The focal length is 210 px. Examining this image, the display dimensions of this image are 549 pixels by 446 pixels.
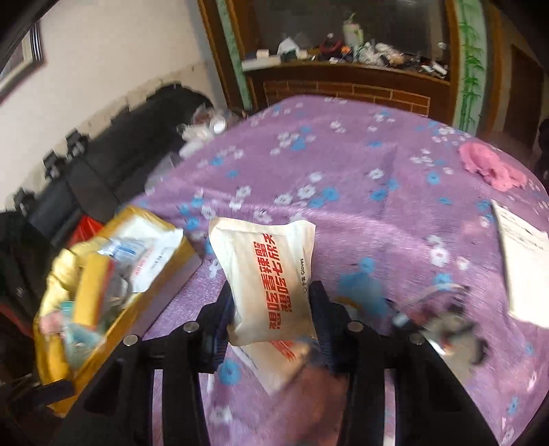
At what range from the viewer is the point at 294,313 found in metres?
0.110

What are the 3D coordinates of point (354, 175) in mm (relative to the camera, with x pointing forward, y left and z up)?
(285, -118, 81)

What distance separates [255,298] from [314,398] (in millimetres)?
107

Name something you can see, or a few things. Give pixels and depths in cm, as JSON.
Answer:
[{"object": "cream packet", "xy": [266, 274], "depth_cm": 11.3}]

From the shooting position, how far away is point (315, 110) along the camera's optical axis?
0.475 m

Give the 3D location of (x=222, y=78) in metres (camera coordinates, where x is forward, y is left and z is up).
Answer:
(1.220, 0.376, 1.127)

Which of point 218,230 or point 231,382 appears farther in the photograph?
point 231,382

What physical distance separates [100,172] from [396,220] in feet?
3.976

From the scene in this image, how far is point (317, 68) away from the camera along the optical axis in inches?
33.32

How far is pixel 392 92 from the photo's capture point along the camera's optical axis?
73.6 centimetres

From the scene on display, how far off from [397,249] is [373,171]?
0.146m

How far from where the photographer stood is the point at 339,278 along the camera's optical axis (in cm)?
19.1

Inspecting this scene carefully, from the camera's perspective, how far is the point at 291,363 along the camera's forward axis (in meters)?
0.142

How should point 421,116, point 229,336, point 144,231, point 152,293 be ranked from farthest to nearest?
point 421,116 → point 144,231 → point 152,293 → point 229,336

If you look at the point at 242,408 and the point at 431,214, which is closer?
the point at 242,408

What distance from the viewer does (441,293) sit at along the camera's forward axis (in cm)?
15.0

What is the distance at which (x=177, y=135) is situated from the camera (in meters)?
1.050

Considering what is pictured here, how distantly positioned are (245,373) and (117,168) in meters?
1.151
